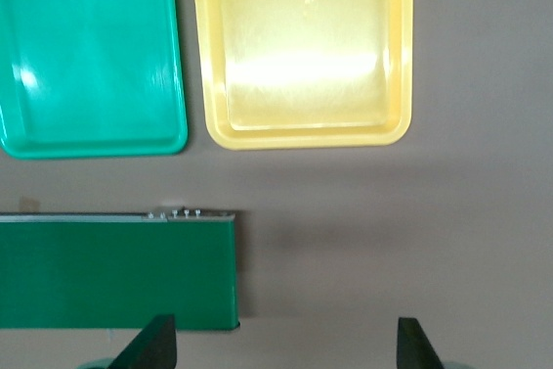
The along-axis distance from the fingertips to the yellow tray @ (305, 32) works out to 0.352 m.
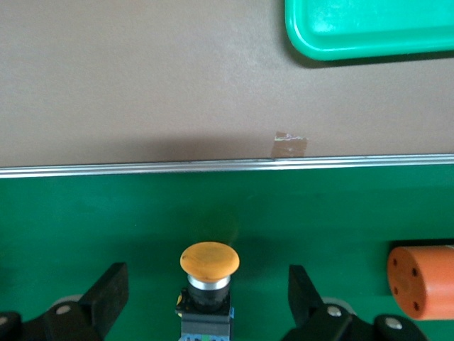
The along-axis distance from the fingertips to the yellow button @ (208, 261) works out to 0.016 m.
